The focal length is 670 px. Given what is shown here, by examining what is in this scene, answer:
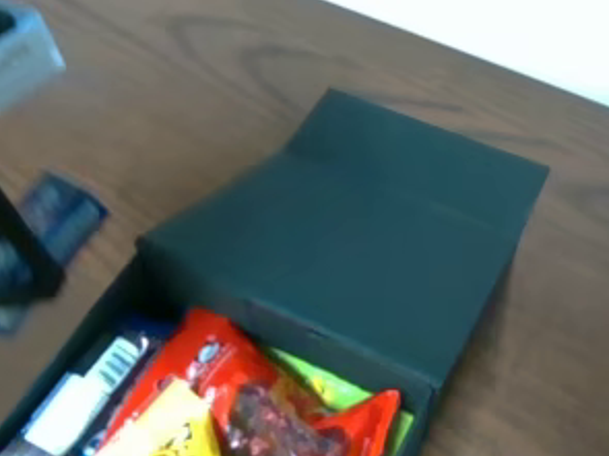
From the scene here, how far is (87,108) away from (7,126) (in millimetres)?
68

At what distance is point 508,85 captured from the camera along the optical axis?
1.912 ft

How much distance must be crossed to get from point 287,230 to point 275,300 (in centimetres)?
7.7

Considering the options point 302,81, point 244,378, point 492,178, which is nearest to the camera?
point 244,378

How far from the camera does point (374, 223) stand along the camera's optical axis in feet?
1.58

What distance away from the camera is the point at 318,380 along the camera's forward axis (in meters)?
0.41

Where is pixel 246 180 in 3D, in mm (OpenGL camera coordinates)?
(-41, 34, -503)

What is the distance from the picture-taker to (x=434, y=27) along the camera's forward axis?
63.9 centimetres

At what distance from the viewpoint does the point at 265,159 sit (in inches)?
21.49

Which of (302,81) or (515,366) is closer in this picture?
(515,366)

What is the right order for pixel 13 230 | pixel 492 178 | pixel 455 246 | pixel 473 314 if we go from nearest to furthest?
pixel 13 230 → pixel 473 314 → pixel 455 246 → pixel 492 178

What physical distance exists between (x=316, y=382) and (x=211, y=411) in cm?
7.1

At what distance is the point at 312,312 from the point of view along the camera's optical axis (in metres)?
0.39

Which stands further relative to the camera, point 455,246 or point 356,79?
point 356,79

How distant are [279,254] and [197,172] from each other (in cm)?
15.1

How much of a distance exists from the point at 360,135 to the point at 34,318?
0.933 ft

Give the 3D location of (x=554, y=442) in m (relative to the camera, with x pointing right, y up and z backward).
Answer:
(0.157, -0.135, -0.402)

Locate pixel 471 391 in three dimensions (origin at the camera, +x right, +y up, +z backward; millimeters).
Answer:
(110, -107, -425)

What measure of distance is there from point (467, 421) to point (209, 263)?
0.19 meters

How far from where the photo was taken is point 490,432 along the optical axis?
409mm

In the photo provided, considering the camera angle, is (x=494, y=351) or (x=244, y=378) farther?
(x=494, y=351)

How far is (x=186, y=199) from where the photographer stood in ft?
1.75

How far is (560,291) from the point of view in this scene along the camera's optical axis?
462 mm
